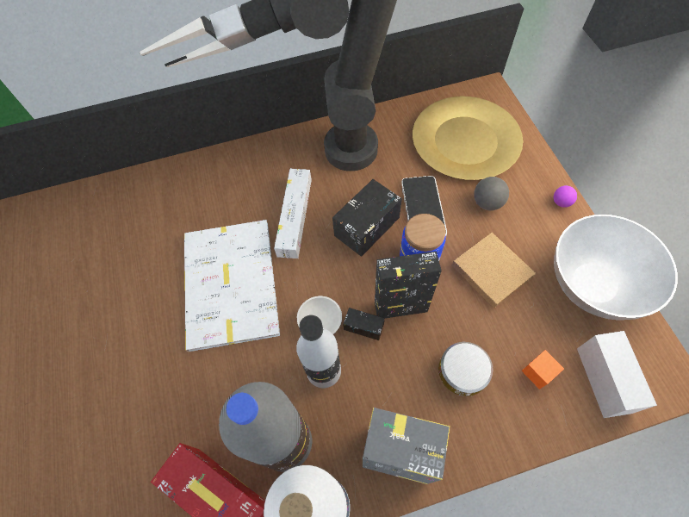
which is nearer, the plate at pixel (468,138) or the surface at (589,377)
Answer:
the surface at (589,377)
Depth check: is the box at pixel (363,324) in front of the surface at (636,439) from the camera's point of view?
Answer:
yep
Please tell me the depth of the ball at pixel (565,196) as seen from the camera. Measure in centimeters. A rough figure will do.
Answer:
~91 centimetres
Tell me the distance from the viewpoint to the surface at (509,286). Measure in centimeters. A rough figure will do.
Answer:
~85 centimetres
